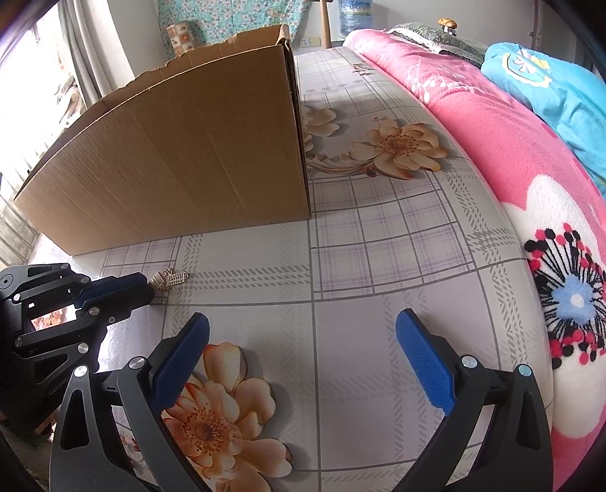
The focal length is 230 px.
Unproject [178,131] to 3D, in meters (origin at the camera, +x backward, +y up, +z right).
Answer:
(-0.086, 0.055, -0.056)

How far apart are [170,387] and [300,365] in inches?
2.62

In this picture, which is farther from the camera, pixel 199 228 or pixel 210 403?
pixel 199 228

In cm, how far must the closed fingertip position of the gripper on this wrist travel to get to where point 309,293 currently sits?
1.3

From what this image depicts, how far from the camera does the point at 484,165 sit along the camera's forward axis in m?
0.150

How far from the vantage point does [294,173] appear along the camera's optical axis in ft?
0.391

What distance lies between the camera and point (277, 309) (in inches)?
5.03

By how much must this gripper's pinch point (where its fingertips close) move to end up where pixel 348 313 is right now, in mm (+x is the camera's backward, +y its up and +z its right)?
(10, 3, 24)

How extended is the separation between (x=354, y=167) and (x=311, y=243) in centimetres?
7.6

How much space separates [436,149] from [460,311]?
13.2 centimetres

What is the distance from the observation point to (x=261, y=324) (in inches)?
4.90

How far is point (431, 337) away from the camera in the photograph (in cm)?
7.8

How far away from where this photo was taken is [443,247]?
0.118 m

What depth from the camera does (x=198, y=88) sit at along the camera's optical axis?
70mm

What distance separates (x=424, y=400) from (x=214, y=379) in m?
0.112

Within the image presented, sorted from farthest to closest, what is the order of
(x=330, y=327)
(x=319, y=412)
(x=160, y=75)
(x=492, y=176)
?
(x=160, y=75), (x=492, y=176), (x=330, y=327), (x=319, y=412)

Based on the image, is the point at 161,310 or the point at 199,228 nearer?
the point at 161,310

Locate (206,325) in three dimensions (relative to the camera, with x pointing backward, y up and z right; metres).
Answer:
(-0.107, -0.038, -0.048)

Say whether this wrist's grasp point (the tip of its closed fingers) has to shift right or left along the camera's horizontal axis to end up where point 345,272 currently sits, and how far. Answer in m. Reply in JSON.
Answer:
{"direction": "right", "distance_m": 0.025}

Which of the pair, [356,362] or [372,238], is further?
[372,238]

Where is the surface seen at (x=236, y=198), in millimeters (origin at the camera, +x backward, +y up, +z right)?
(-133, 31, -38)

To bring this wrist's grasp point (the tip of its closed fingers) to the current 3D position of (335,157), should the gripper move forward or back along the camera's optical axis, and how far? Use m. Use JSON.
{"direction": "forward", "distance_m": 0.058}

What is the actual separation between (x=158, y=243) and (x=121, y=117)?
0.380ft

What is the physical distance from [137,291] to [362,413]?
0.479 feet

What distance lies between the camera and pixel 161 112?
0.076m

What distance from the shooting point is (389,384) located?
0.094m

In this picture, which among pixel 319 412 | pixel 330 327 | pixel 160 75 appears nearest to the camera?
pixel 319 412
